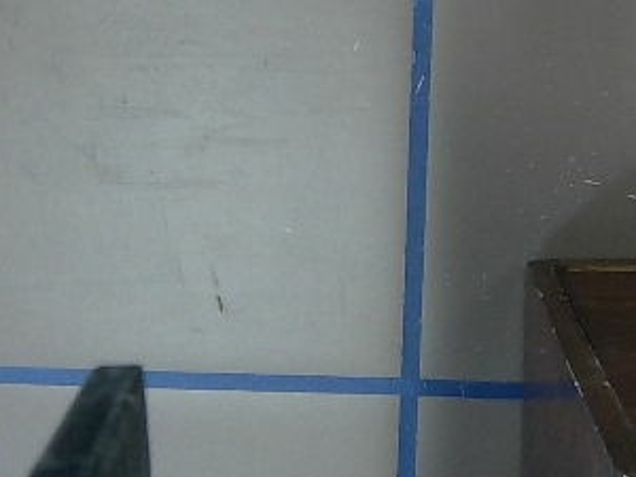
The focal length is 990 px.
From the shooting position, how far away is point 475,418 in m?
0.539

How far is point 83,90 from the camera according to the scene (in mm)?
504

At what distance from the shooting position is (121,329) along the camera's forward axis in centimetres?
54.0

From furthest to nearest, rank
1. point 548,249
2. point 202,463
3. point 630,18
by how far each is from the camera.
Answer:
point 202,463 → point 548,249 → point 630,18

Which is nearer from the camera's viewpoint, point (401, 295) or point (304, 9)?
point (304, 9)

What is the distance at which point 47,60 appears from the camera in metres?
0.501

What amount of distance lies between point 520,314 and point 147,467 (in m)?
0.393

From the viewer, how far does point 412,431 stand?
1.785 feet

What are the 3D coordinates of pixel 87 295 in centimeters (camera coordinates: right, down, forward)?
(-12.1, 2.9, 53.6)

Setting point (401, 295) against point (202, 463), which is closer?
point (401, 295)

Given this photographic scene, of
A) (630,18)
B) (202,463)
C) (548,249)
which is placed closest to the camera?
(630,18)

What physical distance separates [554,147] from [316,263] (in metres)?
0.136

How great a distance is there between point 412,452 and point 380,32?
0.744ft

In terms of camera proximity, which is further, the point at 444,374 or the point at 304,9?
the point at 444,374

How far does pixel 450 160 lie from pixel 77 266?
0.203 meters

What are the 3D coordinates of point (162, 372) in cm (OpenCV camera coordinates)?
(-8.3, 7.0, 54.5)

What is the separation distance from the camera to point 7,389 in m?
0.555

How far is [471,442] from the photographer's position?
0.543m

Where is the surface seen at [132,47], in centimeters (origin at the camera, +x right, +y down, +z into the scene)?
(-9.3, -9.6, 49.6)

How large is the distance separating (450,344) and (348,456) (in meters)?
0.084

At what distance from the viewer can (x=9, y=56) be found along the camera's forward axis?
0.502 m

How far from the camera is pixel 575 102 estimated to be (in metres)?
0.486

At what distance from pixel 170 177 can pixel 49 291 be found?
91 millimetres
